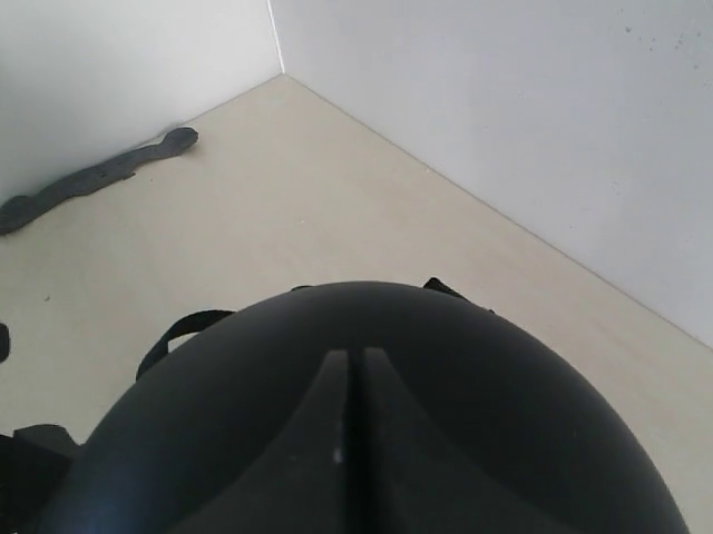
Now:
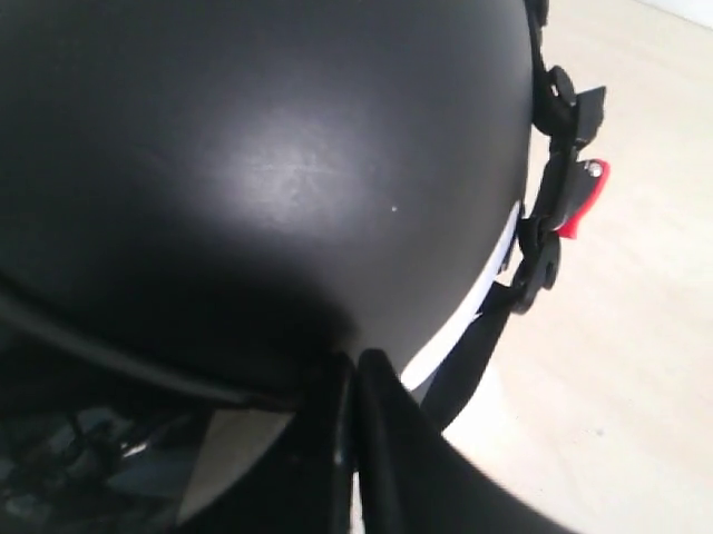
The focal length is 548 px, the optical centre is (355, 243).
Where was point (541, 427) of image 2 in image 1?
out of view
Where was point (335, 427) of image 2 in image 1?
on the gripper
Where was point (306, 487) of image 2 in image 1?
on the gripper
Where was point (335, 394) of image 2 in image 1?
on the gripper
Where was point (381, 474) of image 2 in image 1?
on the gripper
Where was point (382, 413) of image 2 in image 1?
on the gripper
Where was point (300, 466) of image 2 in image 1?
on the gripper
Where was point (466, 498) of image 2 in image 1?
on the gripper
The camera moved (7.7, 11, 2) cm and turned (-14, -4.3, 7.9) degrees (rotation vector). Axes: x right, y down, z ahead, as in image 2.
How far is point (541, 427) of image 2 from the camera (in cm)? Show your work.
Match in image 1: out of view, so can't triangulate
Depth ≈ 39.7 cm
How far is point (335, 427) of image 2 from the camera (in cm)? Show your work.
Match in image 1: it moves with the camera, so can't triangulate
Depth ≈ 8.5 cm
